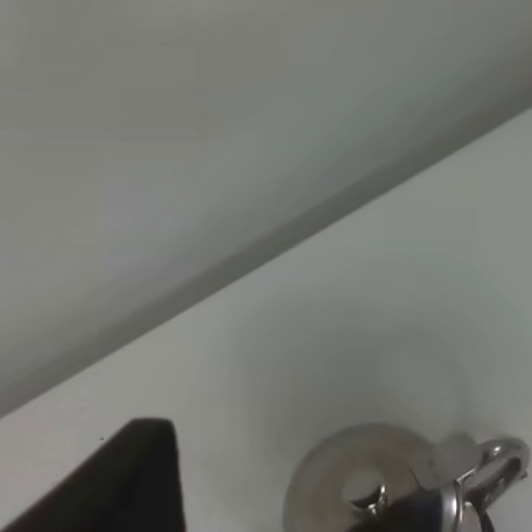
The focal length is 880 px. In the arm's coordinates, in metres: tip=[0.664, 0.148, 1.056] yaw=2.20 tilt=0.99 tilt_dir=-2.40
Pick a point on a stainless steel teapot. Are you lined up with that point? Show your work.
Stainless steel teapot: pixel (388, 503)
Where the gripper would land if lowered vertically: below the picture
Gap right in the picture ≈ -0.046 m
Gap up in the picture ≈ 0.063 m
Picture right, in the arm's axes = (cos(yaw), sin(yaw)) = (cos(2.20), sin(2.20)) = (-0.589, 0.808)
Picture up, in the arm's axes = (-sin(yaw), cos(yaw)) = (-0.808, -0.589)
Move = gap right × picture right + gap up × picture up = -0.046 × (-0.589, 0.808) + 0.063 × (-0.808, -0.589) = (-0.024, -0.074) m
Target = tip + move = (0.664, 0.148) + (-0.024, -0.074) = (0.640, 0.074) m
Distance to move = √((-0.024)² + (-0.074)²) = 0.078 m
Lined up (within 0.02 m)? 0.078 ≥ 0.02, so no
